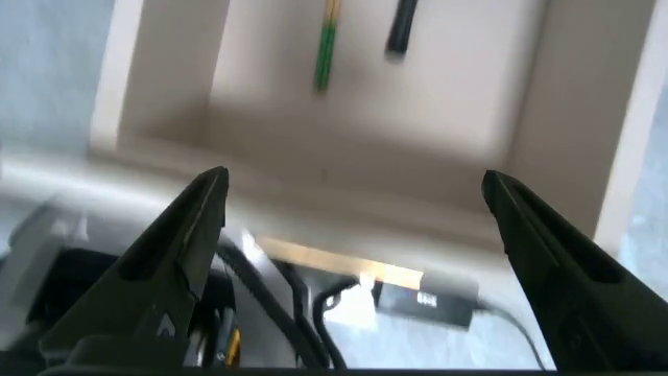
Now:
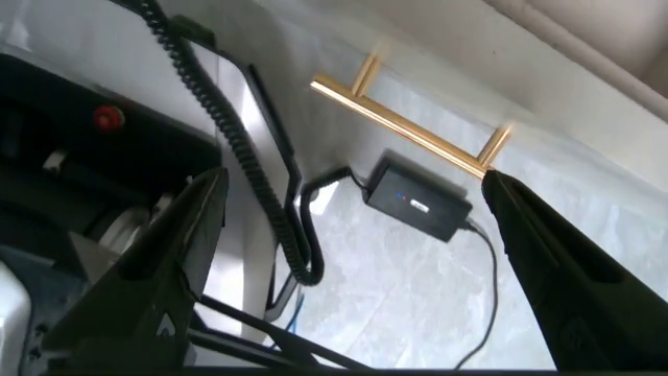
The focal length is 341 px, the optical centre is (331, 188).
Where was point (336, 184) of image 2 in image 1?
[348, 292]
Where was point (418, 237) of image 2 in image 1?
[440, 332]
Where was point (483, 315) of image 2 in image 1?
out of view
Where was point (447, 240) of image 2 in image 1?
[467, 325]
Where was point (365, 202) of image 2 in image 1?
[377, 307]
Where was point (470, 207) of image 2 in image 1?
[478, 288]
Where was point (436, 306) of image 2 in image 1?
out of view
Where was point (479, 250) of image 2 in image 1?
[508, 332]
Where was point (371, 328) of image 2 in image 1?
out of view
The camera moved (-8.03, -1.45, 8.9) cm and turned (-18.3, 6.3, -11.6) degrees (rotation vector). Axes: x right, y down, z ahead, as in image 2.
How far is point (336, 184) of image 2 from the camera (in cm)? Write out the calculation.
Match in image 1: (348, 292)
Lens distortion: small
Corrected for the turn = (348, 292) rotated by (18.3, -6.3, 11.6) degrees = (301, 178)
Disparity in x = 301 − 336 = -35 px
Pixels from centre = 301 − 331 = -30 px
Depth = (focal length × move right − pixels from centre × move ahead) ÷ disparity = (341 × (-8.03) − (-30) × 8.9) ÷ (-35) = (-2738.23 − (-267)) ÷ (-35) = -2471.23 ÷ (-35) = 70.6 cm
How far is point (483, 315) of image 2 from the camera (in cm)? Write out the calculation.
Match in image 1: out of view, so can't triangulate
Depth ≈ 85.2 cm
